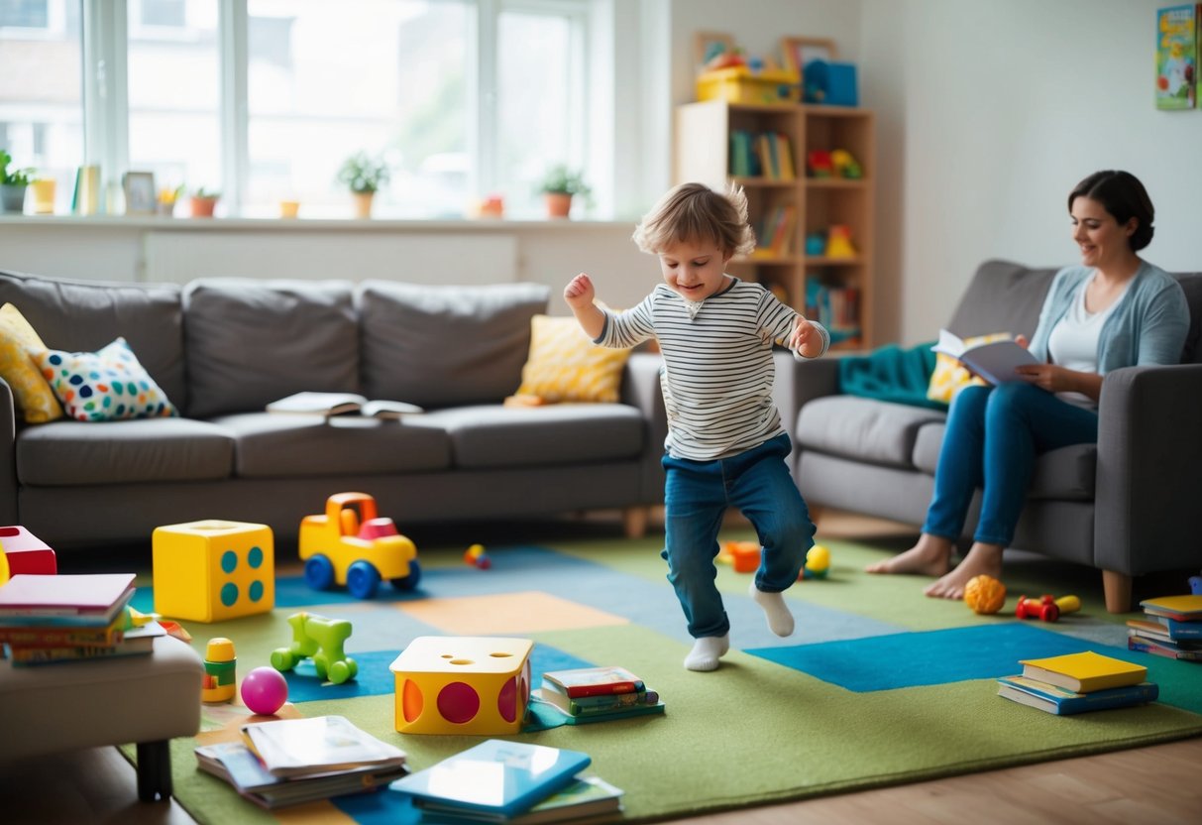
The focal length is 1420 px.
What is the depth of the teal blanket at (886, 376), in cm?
461.3
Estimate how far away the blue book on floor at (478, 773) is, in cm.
210.4
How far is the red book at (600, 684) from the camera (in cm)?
259.4
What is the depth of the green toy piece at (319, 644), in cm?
283.8
